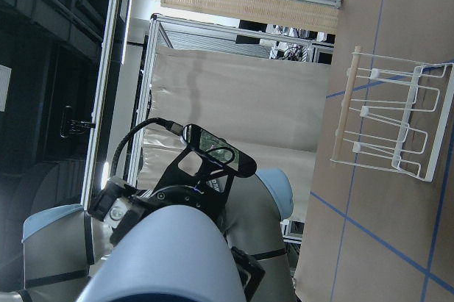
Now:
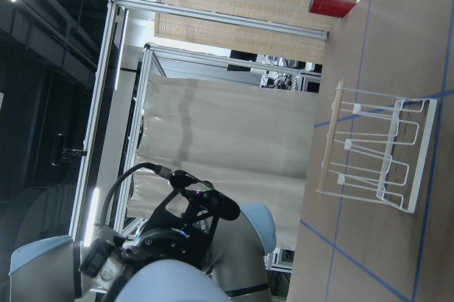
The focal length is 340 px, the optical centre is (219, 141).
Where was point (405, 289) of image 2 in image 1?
[420, 258]
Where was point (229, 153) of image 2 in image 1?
[239, 126]
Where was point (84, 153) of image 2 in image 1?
[93, 126]
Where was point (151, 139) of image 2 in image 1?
[159, 112]
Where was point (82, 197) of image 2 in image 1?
[92, 169]
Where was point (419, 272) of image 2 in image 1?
[435, 240]
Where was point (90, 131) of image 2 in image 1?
[98, 104]
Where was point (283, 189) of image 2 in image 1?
[293, 162]
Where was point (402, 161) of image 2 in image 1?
[420, 128]
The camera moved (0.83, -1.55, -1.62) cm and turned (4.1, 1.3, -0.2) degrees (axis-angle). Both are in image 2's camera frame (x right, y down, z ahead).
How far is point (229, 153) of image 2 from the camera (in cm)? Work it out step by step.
Same point in image 1: (239, 126)
Lens distortion: small
Without the rotation = (239, 126) rotated by (-4.1, -1.3, 0.2) degrees = (231, 150)
Disparity in y = 150 - 153 = -3 px, too small to triangulate
Depth: about 194.2 cm
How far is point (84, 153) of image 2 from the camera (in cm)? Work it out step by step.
Same point in image 1: (93, 126)
Lens distortion: small
Without the rotation = (93, 126) rotated by (-4.1, -1.3, 0.2) degrees = (84, 150)
Disparity in y = 150 - 153 = -3 px, too small to triangulate
Depth: about 138.2 cm
